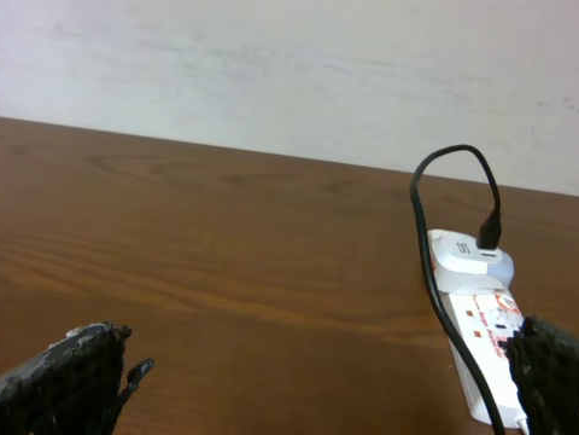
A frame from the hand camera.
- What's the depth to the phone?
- There isn't a phone in this view.
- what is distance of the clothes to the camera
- I don't see the clothes anywhere in the frame.
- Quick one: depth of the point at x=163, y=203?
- Estimated at 47.2cm.
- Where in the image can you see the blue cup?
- I don't see a blue cup.
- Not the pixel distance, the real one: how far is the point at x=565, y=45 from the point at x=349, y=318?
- Just about 47.6cm.
